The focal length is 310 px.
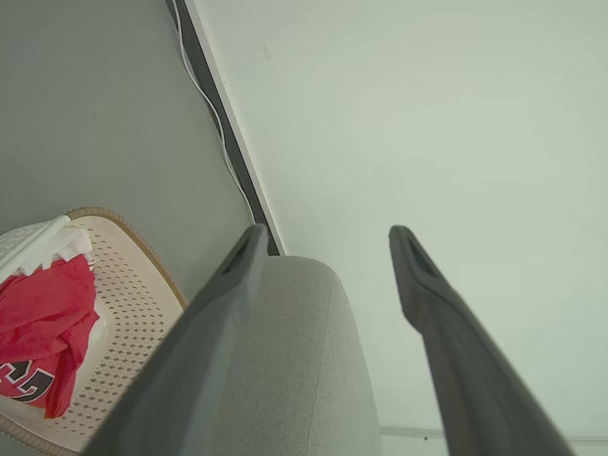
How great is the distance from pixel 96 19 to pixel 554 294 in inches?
53.57

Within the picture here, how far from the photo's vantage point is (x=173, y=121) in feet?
2.309

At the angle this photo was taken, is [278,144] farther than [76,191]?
Yes

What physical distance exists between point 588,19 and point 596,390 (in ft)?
4.727

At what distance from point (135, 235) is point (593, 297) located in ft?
4.097

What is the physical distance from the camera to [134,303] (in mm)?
510

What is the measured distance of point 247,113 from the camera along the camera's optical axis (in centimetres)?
81.7

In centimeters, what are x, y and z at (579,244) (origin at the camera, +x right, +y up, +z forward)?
(76.4, -4.6, 79.9)

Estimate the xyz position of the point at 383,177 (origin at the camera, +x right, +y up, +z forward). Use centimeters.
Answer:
(22.2, 14.1, 84.4)

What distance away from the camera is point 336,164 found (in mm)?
852

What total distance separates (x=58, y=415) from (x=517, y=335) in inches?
52.07

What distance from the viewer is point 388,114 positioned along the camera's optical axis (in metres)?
0.739

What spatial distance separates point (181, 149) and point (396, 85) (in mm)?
524

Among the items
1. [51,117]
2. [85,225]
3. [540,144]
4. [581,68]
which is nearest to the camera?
[85,225]

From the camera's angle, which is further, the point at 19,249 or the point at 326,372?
the point at 326,372

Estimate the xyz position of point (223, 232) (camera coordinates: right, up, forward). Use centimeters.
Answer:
(-22.3, -1.4, 87.0)

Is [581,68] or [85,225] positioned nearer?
[85,225]

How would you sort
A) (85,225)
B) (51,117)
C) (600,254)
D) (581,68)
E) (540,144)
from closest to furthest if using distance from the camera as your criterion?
(85,225)
(51,117)
(581,68)
(540,144)
(600,254)

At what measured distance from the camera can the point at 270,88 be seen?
764mm

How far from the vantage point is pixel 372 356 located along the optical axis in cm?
140.1

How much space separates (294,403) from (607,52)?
89.6cm

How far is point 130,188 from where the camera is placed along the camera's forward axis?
0.586 m

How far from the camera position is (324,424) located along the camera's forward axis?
0.536 meters
